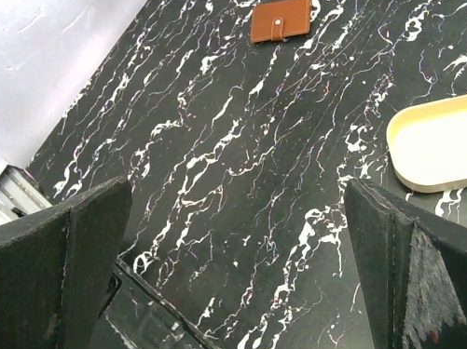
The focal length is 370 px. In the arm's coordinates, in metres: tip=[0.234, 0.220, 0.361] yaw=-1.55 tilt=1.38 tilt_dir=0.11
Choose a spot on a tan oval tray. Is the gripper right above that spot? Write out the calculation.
Tan oval tray: pixel (441, 142)
Spot straight below the gripper: (358, 279)
Offset right in the picture ≈ 0.123 m
Offset up in the picture ≈ 0.152 m
Picture right, in the arm's axes = (cos(yaw), sin(yaw)) = (cos(-1.55), sin(-1.55)) = (0.021, -1.000)
Picture up, in the arm's axes = (-sin(yaw), cos(yaw)) = (1.000, 0.021)
Move = offset right * picture right + offset up * picture up = 0.123 * (0.021, -1.000) + 0.152 * (1.000, 0.021) = (0.155, -0.120) m
New position = tip + move = (0.234, 0.220) + (0.155, -0.120) = (0.389, 0.100) m
Length of the move = sqrt(0.155^2 + (-0.120)^2) = 0.196 m
Lined up (within 0.02 m)? 0.196 >= 0.02, so no
